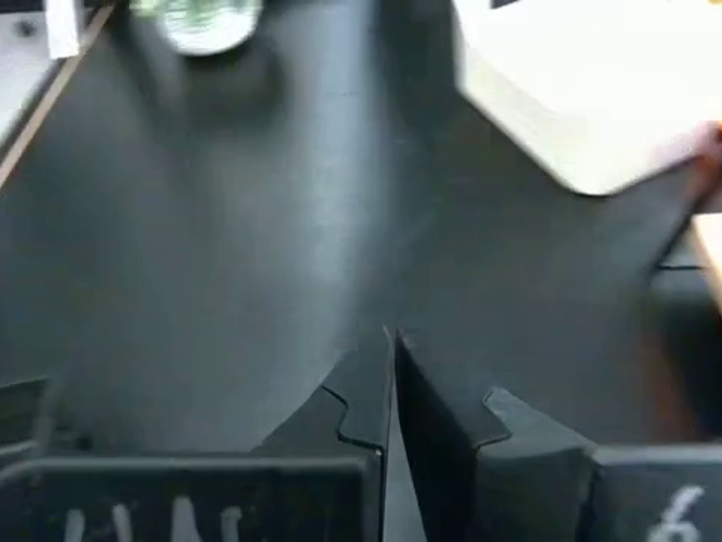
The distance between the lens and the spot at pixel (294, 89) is forty-seven centimetres.
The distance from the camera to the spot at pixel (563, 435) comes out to six centimetres.
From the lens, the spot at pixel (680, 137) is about thirty-four centimetres away.
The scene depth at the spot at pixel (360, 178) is thirty-nine centimetres.
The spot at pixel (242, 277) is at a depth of thirty-four centimetres.
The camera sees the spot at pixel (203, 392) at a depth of twenty-nine centimetres.
